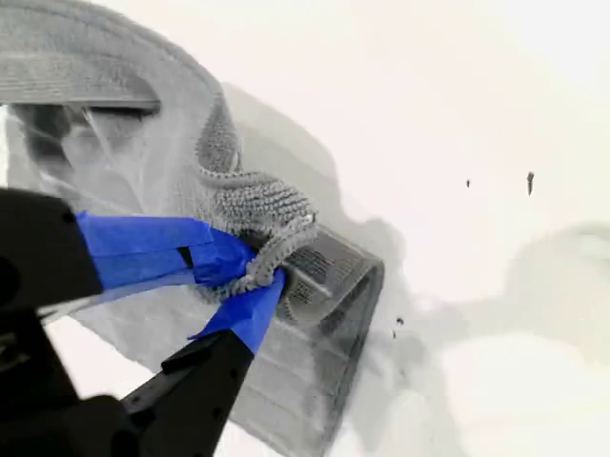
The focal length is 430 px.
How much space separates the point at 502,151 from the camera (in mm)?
169

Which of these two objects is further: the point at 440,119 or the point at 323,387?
the point at 323,387

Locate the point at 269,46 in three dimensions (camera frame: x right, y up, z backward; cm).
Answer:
(-1.8, 8.5, -20.3)

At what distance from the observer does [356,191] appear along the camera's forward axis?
0.199 m

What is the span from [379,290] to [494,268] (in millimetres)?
52

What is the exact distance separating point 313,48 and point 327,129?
0.036 metres

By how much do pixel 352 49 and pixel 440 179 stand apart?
2.66 inches

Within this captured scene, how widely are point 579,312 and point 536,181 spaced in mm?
55

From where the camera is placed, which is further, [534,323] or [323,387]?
[323,387]

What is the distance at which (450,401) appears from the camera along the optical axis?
0.203m

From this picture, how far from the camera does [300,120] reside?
0.204 m

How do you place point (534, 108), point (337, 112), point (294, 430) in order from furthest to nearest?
point (294, 430) → point (337, 112) → point (534, 108)

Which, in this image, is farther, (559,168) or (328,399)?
(328,399)

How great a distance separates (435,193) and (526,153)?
0.123 feet

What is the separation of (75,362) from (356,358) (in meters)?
0.247

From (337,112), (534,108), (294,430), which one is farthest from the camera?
(294,430)

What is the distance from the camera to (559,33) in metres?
0.150

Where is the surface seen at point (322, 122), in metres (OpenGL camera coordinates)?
(0.007, 0.049, -0.199)

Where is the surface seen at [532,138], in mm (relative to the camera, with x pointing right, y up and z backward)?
(84, 34, -163)

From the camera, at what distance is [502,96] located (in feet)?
0.537

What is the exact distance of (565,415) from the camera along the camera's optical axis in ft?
0.594

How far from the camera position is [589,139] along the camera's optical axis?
15.5 centimetres

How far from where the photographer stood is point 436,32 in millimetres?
169
